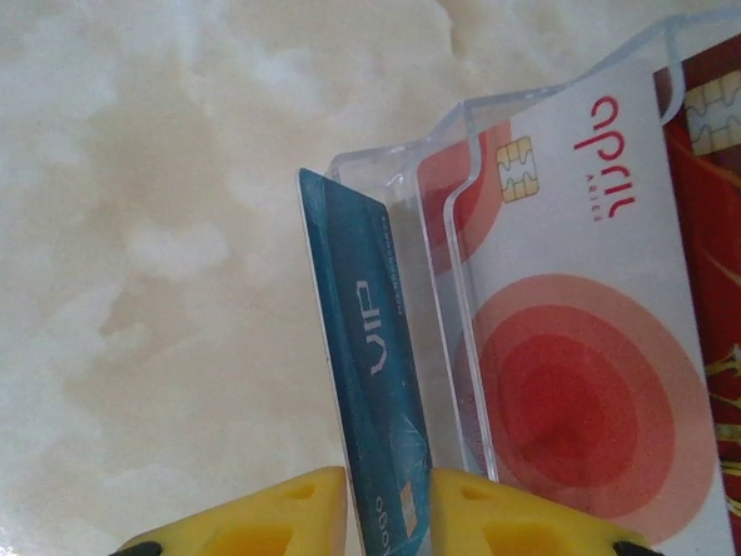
The red card at column 726, row 249, left of the hand or right of it?
A) right
B) left
A
Tell me whether the jaws would still fall short of the teal-blue credit card at column 374, row 362 once pushed 6 cm along their axis.
A) Yes
B) No
B
How far must the fingertips go to be at the white-and-red card at column 575, row 351?
A) 4.4 cm
B) 2.7 cm
A
how much do i slide the jaws over and up or down so they're lined up on the teal-blue credit card at column 374, row 362
0.3 cm left, 1.3 cm up
Report the red card at column 726, row 249's offset above or below the gripper's aim line in the tool frame.
A) 4.6 cm down
B) 4.6 cm up
B
how far in front of the tool tip is the red card at column 726, row 249, along the approach
0.6 cm
